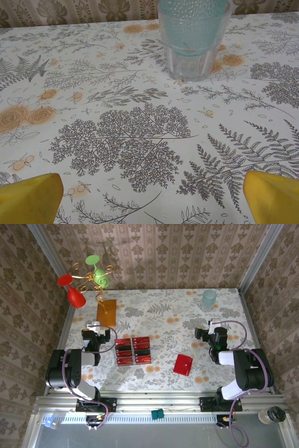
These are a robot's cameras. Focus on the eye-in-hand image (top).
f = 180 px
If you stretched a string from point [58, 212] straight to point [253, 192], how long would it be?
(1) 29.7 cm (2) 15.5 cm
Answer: (2) 15.5 cm
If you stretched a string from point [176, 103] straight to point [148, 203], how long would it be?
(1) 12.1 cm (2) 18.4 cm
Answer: (1) 12.1 cm
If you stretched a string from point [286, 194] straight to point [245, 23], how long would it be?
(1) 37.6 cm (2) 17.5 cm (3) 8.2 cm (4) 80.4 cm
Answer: (1) 37.6 cm
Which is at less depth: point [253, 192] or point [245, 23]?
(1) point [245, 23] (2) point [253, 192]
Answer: (2) point [253, 192]
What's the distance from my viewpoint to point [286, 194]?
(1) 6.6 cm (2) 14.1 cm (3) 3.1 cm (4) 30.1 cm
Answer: (1) 6.6 cm
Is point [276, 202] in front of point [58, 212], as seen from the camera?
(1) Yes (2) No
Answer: (1) Yes
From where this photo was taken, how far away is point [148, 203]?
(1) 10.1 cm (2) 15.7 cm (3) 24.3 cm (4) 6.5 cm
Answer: (2) 15.7 cm
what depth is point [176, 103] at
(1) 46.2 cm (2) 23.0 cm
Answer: (2) 23.0 cm
